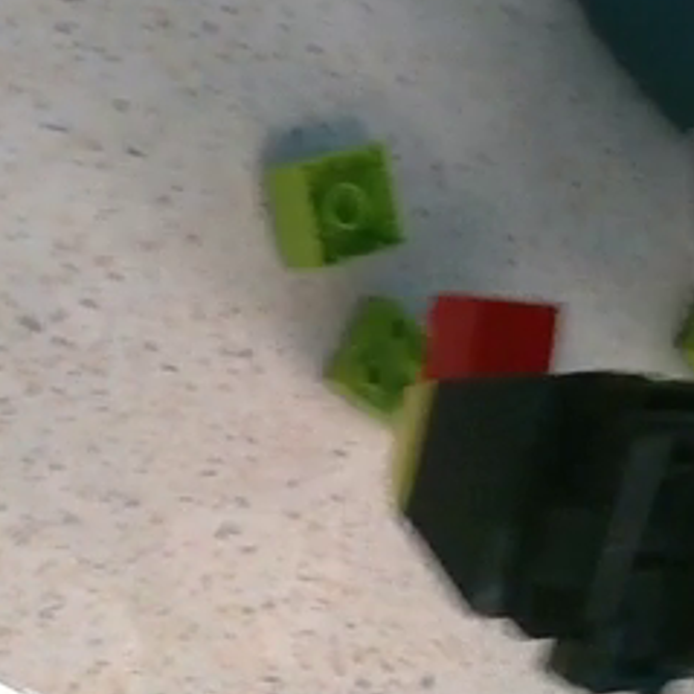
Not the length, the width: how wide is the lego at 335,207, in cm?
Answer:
Roughly 3.7 centimeters.
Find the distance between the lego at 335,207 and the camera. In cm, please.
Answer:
Maybe 33.3 centimeters.
